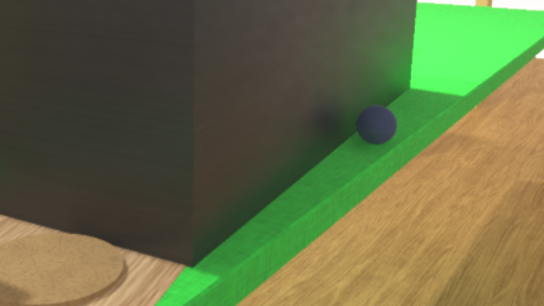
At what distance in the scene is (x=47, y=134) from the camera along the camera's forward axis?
50.6 cm

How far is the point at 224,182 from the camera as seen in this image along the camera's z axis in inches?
20.11

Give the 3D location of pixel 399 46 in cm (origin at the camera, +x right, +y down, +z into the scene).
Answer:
(15.5, -13.2, 92.0)

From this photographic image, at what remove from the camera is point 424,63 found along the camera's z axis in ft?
3.85

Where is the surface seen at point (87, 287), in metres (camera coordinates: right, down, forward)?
(-0.112, 0.083, 0.444)

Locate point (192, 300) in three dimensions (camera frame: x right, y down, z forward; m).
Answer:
(-0.048, 0.089, 0.448)

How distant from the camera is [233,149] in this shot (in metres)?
0.52

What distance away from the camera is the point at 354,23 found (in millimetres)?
736

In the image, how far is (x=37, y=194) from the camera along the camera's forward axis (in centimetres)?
52.6

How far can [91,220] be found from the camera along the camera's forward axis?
51.1cm

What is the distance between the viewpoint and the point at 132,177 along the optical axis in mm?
486

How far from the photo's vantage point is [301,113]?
24.95 inches
